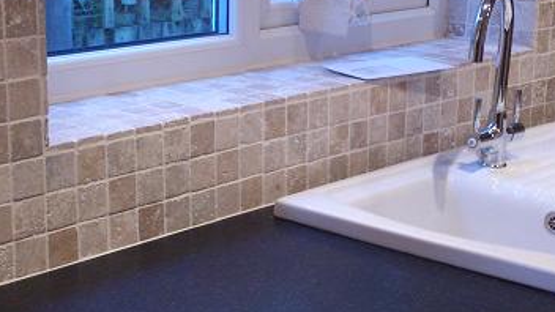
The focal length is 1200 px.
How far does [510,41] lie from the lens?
6.19 feet

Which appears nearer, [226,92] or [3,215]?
[3,215]

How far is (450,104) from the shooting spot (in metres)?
2.11

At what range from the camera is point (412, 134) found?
2043 millimetres

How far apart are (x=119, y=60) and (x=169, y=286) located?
1.57 feet

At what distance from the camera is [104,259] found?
1.59 metres

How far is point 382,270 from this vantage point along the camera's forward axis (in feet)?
5.17

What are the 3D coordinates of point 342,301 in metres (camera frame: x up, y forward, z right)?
(-0.18, 1.46, 0.08)

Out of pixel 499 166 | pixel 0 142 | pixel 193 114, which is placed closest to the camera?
pixel 0 142

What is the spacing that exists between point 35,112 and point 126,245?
10.0 inches

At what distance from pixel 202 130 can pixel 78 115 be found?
0.18 meters

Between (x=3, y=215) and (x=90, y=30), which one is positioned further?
(x=90, y=30)

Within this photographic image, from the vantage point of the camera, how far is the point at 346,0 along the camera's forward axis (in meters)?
2.05

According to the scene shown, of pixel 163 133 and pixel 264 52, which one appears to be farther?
pixel 264 52

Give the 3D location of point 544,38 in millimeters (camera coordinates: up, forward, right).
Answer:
(226, 2312, 515)

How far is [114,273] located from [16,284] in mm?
126

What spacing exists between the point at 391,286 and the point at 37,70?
52 centimetres

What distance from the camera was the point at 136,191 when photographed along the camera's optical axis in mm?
1616

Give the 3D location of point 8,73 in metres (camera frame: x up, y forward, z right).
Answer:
(0.10, 1.43, -0.32)

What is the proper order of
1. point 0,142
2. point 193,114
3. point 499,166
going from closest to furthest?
point 0,142
point 193,114
point 499,166

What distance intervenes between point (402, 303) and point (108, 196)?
0.42 meters

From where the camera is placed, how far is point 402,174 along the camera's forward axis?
1.95 metres

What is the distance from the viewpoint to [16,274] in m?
1.49
